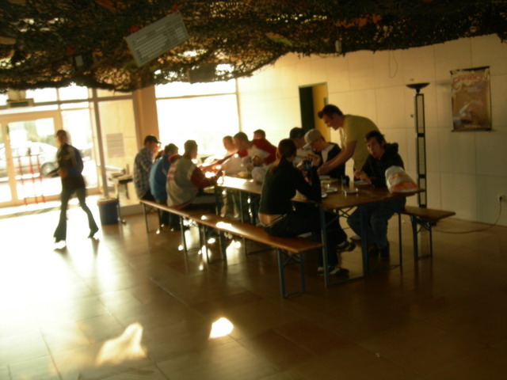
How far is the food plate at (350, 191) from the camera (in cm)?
502.3
